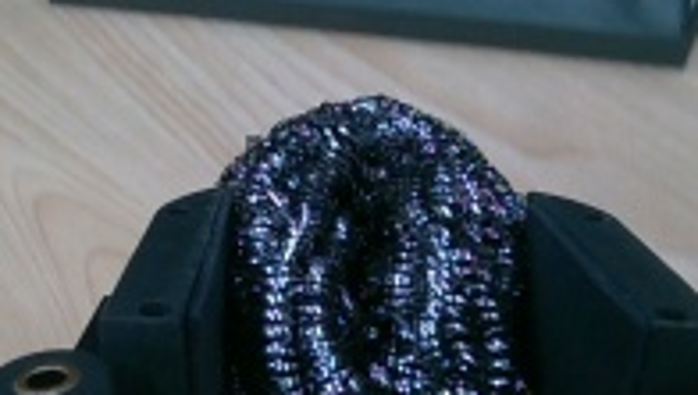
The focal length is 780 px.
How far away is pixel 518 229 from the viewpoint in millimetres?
104

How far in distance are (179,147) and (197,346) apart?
7.05 inches

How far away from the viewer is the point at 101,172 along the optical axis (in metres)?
0.241

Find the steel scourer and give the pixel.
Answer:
(382, 318)

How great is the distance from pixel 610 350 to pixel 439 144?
0.043 m

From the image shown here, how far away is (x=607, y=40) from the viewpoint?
254mm

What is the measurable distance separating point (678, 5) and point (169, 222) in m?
0.212

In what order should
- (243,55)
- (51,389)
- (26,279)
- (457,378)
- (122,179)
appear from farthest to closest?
1. (243,55)
2. (122,179)
3. (26,279)
4. (457,378)
5. (51,389)

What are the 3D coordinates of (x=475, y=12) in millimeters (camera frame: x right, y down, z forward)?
(41, -61, 259)

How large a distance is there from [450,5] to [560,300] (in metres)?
0.187

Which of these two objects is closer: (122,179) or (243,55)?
(122,179)

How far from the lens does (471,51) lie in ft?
0.871

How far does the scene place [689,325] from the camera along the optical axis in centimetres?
7.3

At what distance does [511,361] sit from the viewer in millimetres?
95

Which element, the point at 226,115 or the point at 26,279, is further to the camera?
the point at 226,115

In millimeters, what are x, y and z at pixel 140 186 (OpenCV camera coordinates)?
(-64, -3, 236)

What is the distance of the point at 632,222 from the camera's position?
0.220 m

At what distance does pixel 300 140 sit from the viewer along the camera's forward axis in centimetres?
11.1
